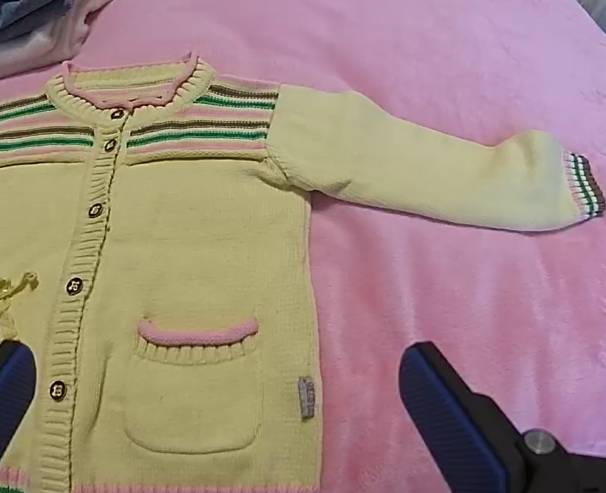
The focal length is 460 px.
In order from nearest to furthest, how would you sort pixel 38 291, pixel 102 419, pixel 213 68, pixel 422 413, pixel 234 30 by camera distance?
1. pixel 422 413
2. pixel 102 419
3. pixel 38 291
4. pixel 213 68
5. pixel 234 30

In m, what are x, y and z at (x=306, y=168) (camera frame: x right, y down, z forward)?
(0.003, -0.058, 0.339)

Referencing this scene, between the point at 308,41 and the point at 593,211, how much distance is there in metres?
0.34

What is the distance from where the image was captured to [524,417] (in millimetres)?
264

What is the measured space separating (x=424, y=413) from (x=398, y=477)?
0.581 feet

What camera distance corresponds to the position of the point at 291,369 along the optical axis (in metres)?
0.27

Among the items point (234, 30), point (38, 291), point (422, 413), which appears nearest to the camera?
point (422, 413)

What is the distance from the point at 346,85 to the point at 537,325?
0.912ft

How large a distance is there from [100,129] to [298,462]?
314 mm

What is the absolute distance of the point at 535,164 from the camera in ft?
1.15

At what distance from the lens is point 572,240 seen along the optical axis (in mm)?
339

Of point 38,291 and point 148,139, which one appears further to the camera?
point 148,139

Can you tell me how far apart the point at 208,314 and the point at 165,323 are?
29 millimetres

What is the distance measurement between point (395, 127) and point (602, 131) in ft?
0.83

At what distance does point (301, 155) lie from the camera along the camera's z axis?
13.72 inches

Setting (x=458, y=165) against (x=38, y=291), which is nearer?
(x=38, y=291)

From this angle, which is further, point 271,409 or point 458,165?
point 458,165

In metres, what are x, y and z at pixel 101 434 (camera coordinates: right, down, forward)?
(-0.116, 0.116, 0.238)

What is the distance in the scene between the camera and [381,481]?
0.813 ft

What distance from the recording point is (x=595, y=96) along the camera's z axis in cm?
44.0

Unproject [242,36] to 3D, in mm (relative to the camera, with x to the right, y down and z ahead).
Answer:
(-61, -233, 464)

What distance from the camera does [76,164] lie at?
0.35 m

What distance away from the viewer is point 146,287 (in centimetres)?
28.9
